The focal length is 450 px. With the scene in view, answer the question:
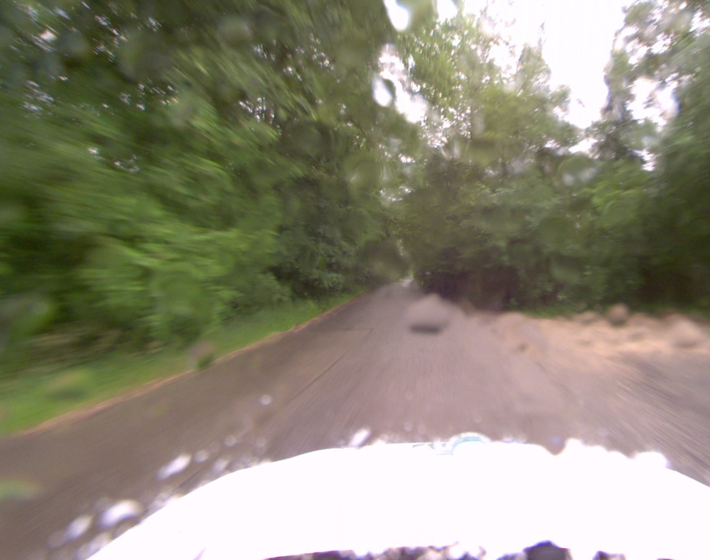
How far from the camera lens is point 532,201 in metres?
20.0

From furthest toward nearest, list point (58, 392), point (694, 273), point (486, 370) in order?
point (694, 273), point (486, 370), point (58, 392)

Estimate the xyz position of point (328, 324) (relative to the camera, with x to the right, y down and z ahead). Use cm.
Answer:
(-68, 137, 1439)

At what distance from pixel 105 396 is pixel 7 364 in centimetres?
158

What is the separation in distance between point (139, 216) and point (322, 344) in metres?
4.56

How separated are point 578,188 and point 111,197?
52.8 ft

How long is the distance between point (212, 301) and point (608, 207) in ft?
43.2

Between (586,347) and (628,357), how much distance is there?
1166mm

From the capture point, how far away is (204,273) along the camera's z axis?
7.39m

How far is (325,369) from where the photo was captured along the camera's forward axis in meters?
7.77

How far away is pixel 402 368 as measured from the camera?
7.37 m

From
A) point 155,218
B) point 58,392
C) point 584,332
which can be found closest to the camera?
point 58,392

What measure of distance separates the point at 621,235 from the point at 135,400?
17.2 m

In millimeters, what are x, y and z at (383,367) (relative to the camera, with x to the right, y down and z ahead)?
(549, 1456, 7596)

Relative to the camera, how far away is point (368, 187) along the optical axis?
25.8 m

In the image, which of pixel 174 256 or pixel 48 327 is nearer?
pixel 174 256

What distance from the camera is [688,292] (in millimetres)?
16501

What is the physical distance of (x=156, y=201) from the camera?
914 centimetres

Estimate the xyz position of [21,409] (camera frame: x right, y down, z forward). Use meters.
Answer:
(-3.46, 1.37, 5.65)

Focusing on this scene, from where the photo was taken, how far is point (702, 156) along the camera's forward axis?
10544 mm

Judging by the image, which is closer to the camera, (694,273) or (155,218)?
(155,218)

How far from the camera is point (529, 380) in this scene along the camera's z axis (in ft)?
20.4

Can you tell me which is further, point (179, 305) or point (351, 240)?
point (351, 240)
